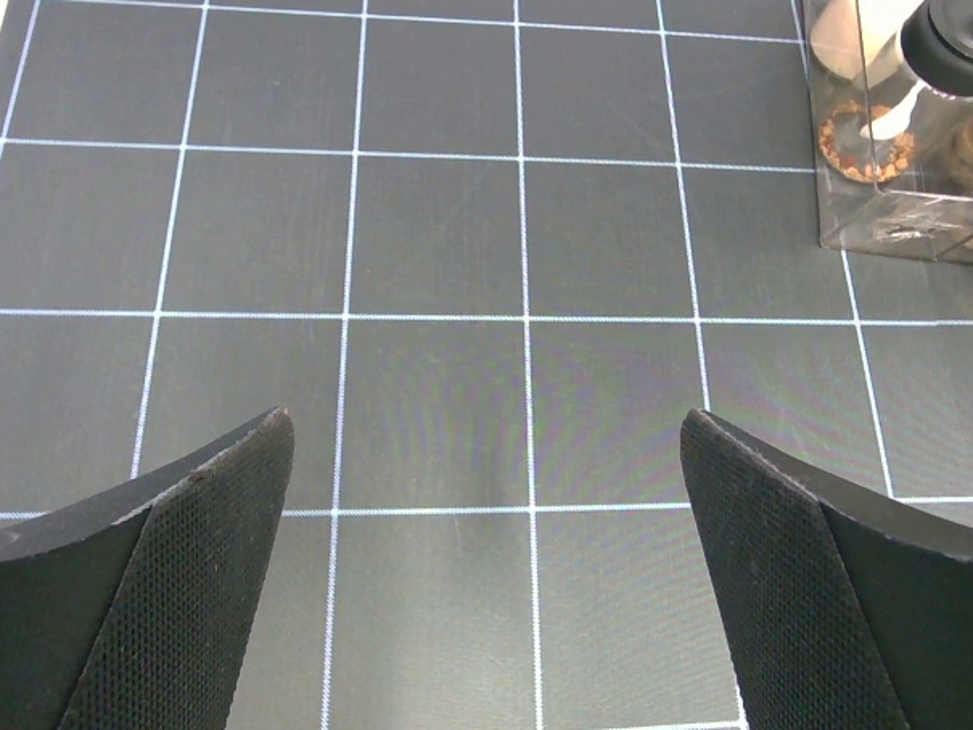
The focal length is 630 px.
The gap from the gripper tips to the black cap seen at (957, 47) is around thirty-four centimetres.
